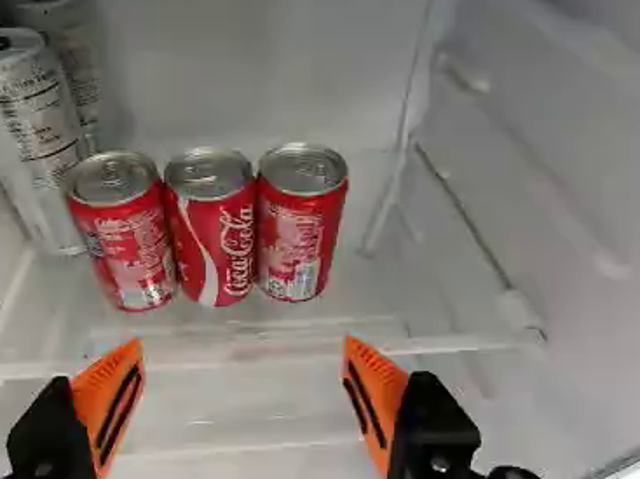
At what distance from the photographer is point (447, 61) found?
0.43 meters

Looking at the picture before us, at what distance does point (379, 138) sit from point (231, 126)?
0.17 m

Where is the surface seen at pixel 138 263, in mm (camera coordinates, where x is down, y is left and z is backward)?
(15, 116, -251)

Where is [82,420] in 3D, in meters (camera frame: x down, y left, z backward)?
(0.058, 0.075, -0.117)

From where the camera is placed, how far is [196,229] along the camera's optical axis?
24.7 centimetres

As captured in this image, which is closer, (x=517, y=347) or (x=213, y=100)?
(x=517, y=347)

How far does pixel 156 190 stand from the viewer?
241mm

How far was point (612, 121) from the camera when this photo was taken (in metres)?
0.27

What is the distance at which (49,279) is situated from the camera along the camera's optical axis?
1.082 ft

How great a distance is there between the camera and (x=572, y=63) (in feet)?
0.96

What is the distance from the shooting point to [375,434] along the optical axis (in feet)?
0.49

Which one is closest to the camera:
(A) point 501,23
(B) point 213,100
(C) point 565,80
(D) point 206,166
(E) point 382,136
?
(D) point 206,166

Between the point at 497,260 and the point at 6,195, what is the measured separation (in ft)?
1.28

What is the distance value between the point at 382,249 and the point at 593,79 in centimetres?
30.7

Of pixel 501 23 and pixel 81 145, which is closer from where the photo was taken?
pixel 81 145

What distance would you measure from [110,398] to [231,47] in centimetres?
35.7

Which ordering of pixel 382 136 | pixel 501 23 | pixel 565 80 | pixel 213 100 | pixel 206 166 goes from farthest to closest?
pixel 382 136 → pixel 213 100 → pixel 501 23 → pixel 565 80 → pixel 206 166

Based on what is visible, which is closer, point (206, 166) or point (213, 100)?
point (206, 166)

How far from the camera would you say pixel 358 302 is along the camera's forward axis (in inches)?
20.83

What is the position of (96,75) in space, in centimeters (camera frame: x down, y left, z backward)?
(-13.8, 18.7, -33.3)

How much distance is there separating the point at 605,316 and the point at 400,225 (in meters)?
0.27

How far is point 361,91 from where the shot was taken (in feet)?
1.52

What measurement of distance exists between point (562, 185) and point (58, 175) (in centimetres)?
33.5
